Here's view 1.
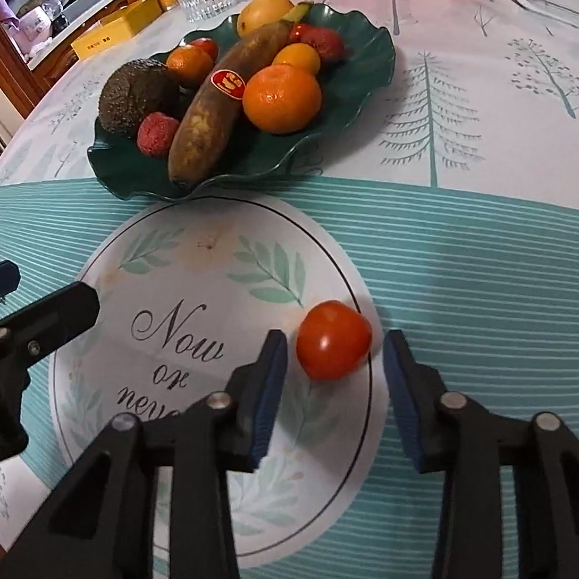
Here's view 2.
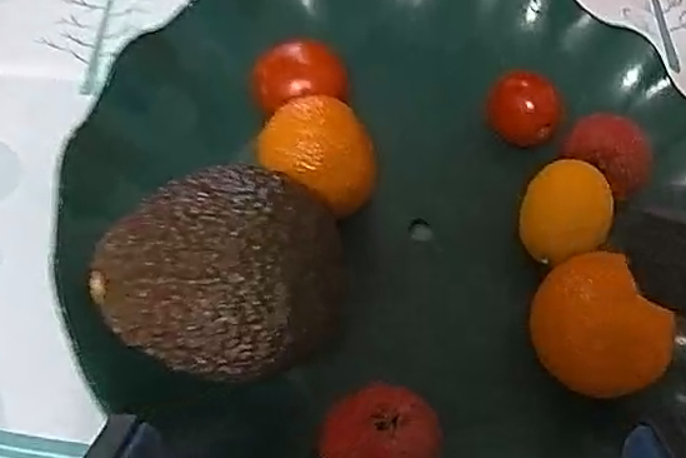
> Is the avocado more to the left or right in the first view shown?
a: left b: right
a
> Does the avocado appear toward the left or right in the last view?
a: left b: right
a
